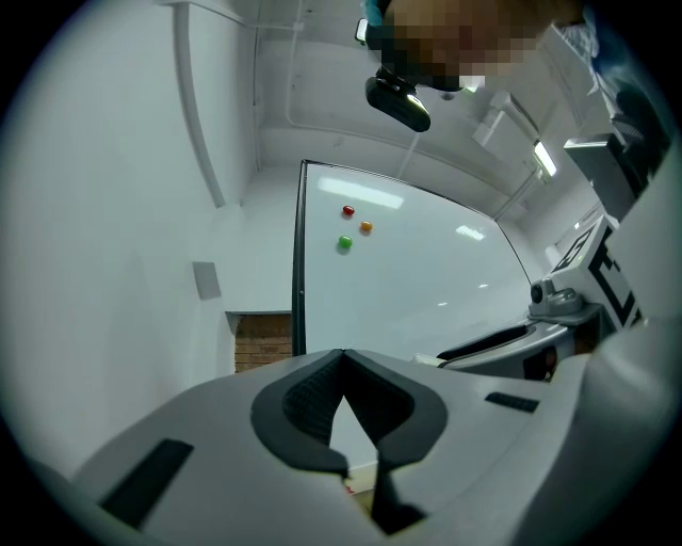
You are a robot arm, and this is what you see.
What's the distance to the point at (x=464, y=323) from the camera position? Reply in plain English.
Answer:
The distance from the camera to the point at (x=464, y=323) is 12.2in.
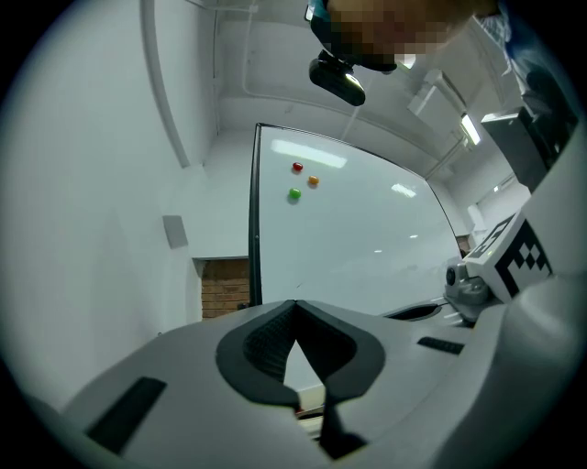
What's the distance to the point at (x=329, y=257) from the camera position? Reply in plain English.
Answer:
The distance from the camera to the point at (x=329, y=257) is 10.7in.
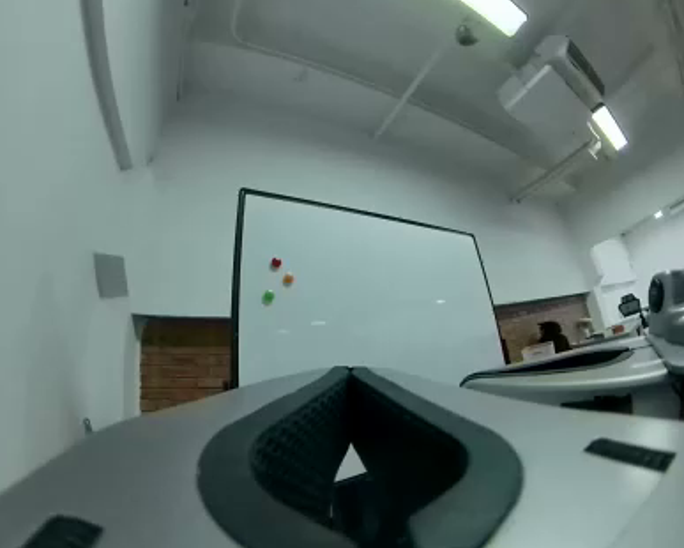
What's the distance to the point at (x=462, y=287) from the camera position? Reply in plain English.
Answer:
The distance from the camera to the point at (x=462, y=287) is 45.2in.
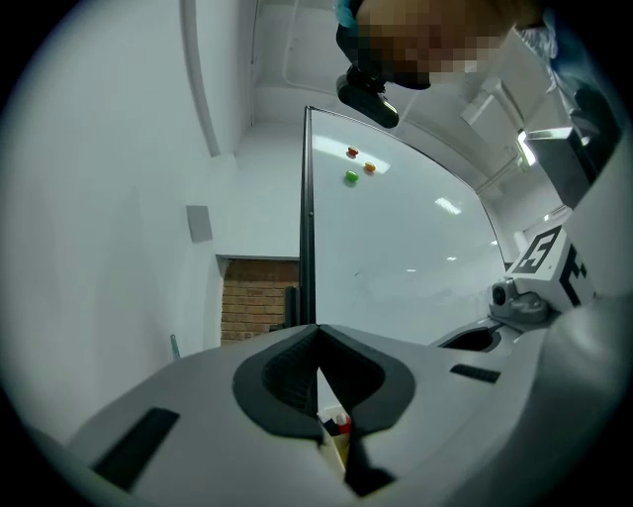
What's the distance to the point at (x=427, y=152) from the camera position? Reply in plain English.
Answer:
The distance from the camera to the point at (x=427, y=152) is 67.1in.
